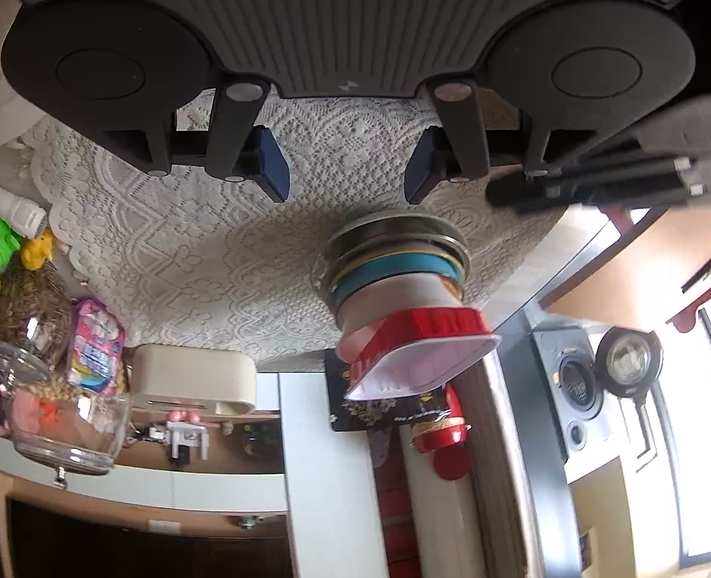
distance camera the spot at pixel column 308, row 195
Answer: Around 34.9 centimeters.
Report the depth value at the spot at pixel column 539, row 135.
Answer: Around 6.5 centimeters.
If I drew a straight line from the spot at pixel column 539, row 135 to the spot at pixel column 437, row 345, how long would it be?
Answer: Around 34.6 centimeters.
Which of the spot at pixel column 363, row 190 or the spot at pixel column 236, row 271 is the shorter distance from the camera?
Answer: The spot at pixel column 363, row 190.
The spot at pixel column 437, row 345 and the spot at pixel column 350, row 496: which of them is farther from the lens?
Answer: The spot at pixel column 350, row 496.
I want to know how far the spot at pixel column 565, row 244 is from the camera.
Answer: Around 122.5 centimeters.
